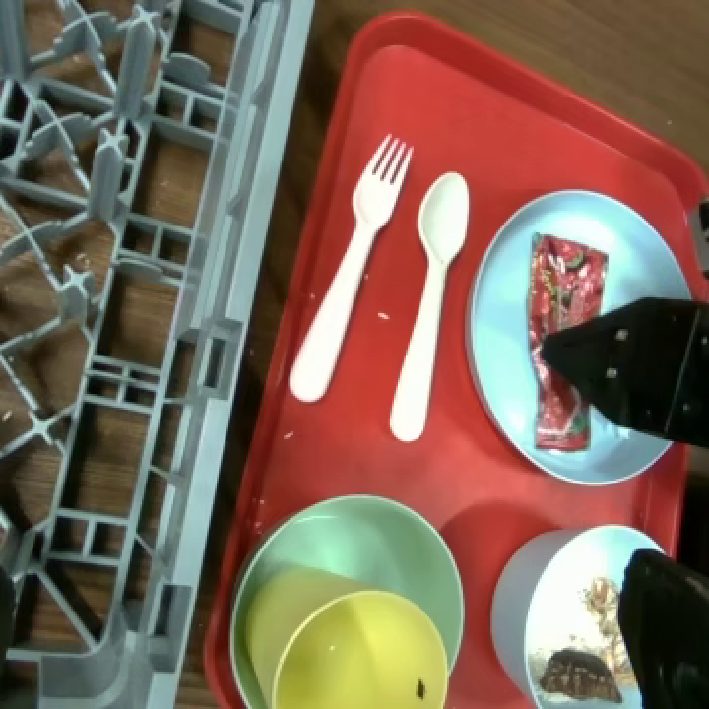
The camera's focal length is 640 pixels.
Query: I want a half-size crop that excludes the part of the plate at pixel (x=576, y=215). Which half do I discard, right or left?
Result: right
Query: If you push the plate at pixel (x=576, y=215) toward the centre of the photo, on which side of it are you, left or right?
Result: right
